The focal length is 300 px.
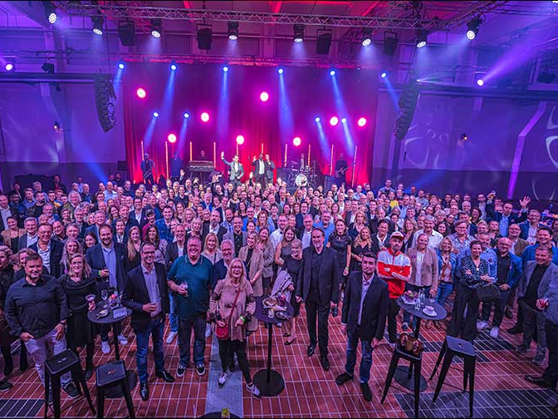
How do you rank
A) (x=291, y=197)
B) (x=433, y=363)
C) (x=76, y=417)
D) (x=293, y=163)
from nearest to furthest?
(x=76, y=417) → (x=433, y=363) → (x=291, y=197) → (x=293, y=163)

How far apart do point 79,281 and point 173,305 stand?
1.87 meters

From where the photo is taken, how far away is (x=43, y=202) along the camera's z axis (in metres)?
7.37

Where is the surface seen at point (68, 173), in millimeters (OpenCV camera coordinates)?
(-10923, -1879, 14236)

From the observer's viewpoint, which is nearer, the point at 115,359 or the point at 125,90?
the point at 115,359

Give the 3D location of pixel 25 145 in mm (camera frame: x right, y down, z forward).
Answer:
(-12906, -3281, 13725)

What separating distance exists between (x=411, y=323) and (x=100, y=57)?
53.4 ft

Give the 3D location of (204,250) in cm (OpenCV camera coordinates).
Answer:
(-123, 67, 474)

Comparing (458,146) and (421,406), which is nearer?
(421,406)

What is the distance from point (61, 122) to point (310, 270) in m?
15.4

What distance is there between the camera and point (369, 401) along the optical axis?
4.08 meters

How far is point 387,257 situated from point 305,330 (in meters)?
2.09

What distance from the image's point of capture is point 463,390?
4456mm

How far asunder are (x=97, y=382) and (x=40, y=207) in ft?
20.1

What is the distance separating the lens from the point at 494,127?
1737cm

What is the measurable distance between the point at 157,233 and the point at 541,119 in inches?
829

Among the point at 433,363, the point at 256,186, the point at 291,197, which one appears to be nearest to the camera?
the point at 433,363

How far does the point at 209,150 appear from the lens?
1543 cm

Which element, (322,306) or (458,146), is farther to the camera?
(458,146)

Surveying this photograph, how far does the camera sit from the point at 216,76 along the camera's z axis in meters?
14.4

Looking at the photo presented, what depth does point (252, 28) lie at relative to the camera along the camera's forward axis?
14.6m

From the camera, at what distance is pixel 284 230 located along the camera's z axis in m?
5.73

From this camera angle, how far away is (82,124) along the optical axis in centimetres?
1425
